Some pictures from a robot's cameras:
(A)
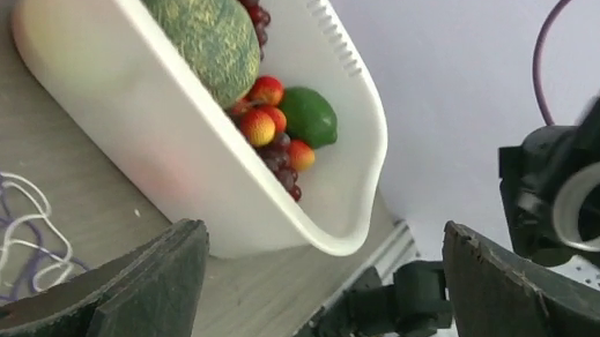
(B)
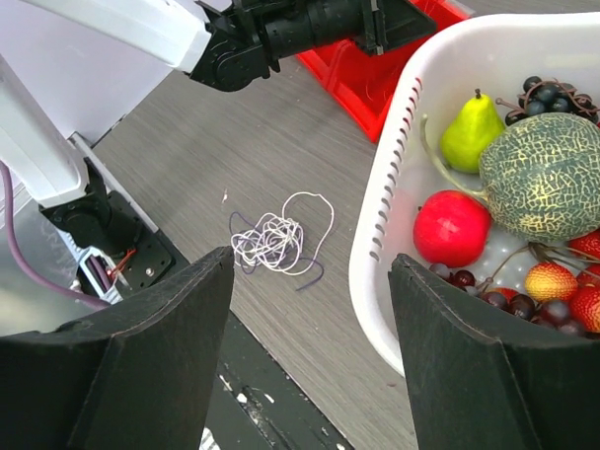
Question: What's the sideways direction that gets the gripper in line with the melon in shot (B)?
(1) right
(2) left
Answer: (1)

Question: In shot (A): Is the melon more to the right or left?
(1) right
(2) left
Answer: (2)

